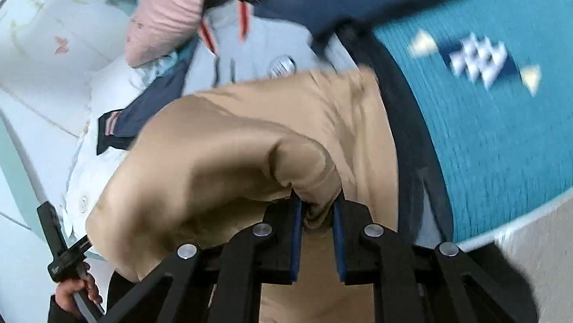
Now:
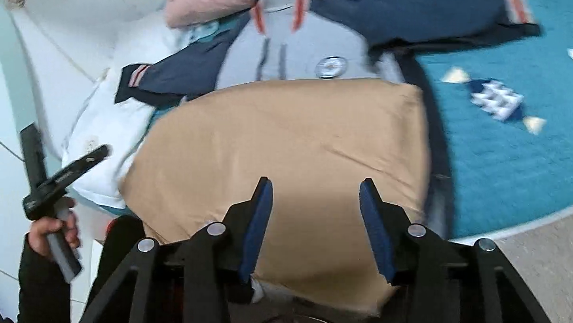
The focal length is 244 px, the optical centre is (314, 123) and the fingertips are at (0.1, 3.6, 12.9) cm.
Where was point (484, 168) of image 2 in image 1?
[478, 148]
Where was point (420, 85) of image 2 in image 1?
[381, 63]
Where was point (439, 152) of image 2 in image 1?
[418, 139]
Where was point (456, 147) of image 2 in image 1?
[439, 129]
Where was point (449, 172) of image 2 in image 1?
[437, 164]
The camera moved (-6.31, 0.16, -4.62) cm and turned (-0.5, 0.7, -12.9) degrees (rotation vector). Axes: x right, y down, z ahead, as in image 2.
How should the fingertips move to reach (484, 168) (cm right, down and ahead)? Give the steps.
In image 1: (478, 148)
Lens distortion: too large to triangulate
Depth ≈ 24.7 cm
Right of the camera ≈ 21.2 cm
Down from the camera ≈ 5.6 cm
Offset = (right, down, depth) - fingertips = (21.2, 5.6, 24.7) - (0.1, 3.6, 12.9) = (21.1, 2.0, 11.8) cm
Between the fingers? no
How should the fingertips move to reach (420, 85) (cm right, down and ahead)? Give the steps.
In image 1: (381, 63)
Lens distortion: too large to triangulate
Depth ≈ 32.4 cm
Right of the camera ≈ 15.2 cm
Down from the camera ≈ -5.4 cm
Offset = (right, down, depth) - fingertips = (15.2, -5.4, 32.4) - (0.1, 3.6, 12.9) = (15.1, -9.0, 19.5) cm
Between the fingers? no
